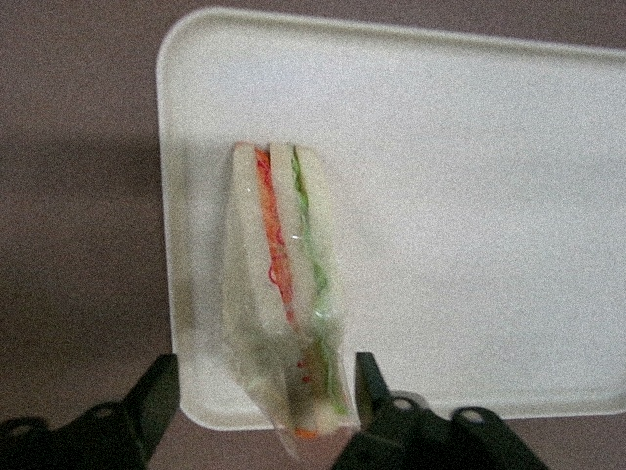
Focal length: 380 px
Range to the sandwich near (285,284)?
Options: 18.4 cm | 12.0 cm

18.4 cm

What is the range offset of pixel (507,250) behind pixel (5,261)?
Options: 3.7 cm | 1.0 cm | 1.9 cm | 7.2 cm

3.7 cm

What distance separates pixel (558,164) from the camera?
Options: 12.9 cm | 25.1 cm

25.1 cm

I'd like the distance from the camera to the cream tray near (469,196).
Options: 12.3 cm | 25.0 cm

25.0 cm

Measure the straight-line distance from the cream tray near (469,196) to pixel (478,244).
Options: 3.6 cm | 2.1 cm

3.6 cm

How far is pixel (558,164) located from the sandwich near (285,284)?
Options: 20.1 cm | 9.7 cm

20.1 cm

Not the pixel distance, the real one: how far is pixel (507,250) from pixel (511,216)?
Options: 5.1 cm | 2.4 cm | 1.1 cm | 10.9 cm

2.4 cm

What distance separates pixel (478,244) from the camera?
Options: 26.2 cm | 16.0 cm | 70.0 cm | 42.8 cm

26.2 cm

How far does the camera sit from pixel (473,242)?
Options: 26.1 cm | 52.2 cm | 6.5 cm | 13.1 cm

26.1 cm

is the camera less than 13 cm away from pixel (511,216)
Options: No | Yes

No

